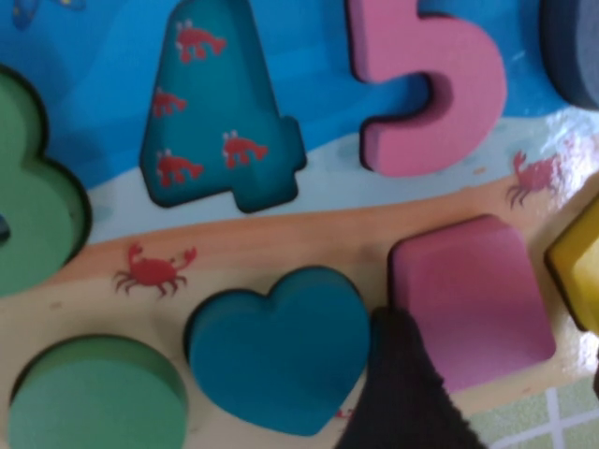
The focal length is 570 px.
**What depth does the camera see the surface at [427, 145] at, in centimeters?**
11 centimeters, roughly.

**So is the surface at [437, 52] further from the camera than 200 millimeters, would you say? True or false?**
False

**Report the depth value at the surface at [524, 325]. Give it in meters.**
Somewhere near 0.12 meters.

